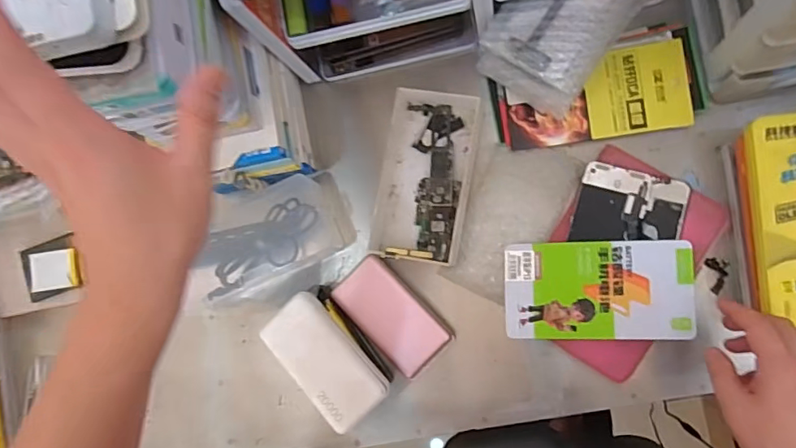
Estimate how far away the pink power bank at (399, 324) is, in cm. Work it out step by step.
Edge pixels: (349, 274), (433, 358)
Real size ≈ 12.9 cm
Size in pixels = √((433 − 349)² + (358 − 274)²) = 119 px
Focal length ≈ 510 px
Distance = focal length × real size / size in pixels = 510 × 12.9 / 119 = 55.3 cm
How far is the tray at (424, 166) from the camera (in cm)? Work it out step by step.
Edge pixels: (441, 92), (412, 259)
Real size ≈ 18.3 cm
Size in pixels = √((441 − 412)² + (259 − 92)²) = 169 px
Distance = focal length × real size / size in pixels = 510 × 18.3 / 169 = 55.2 cm
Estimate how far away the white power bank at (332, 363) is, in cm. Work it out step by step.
Edge pixels: (279, 309), (366, 416)
Real size ≈ 13.8 cm
Size in pixels = √((366 − 279)² + (416 − 309)²) = 138 px
Distance = focal length × real size / size in pixels = 510 × 13.8 / 138 = 51.0 cm
